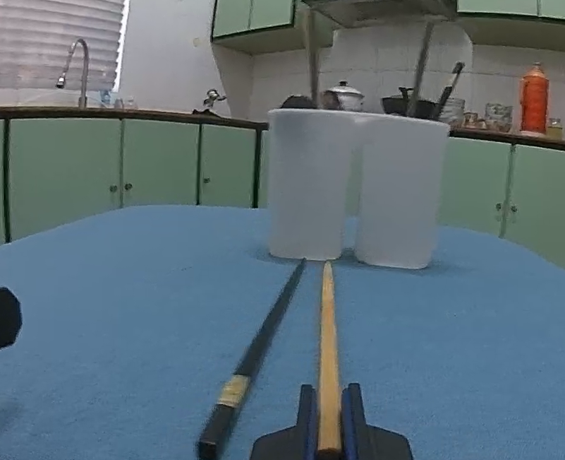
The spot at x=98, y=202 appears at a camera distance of 157 cm.
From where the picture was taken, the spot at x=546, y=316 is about 23 cm away.
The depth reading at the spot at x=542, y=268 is 37 cm.
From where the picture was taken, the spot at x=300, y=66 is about 277 cm away.
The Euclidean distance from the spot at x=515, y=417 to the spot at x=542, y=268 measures 30 cm.
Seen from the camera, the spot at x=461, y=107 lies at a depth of 181 cm.
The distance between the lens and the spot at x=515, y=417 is 13 cm.
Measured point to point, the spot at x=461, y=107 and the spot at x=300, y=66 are 130 cm apart.
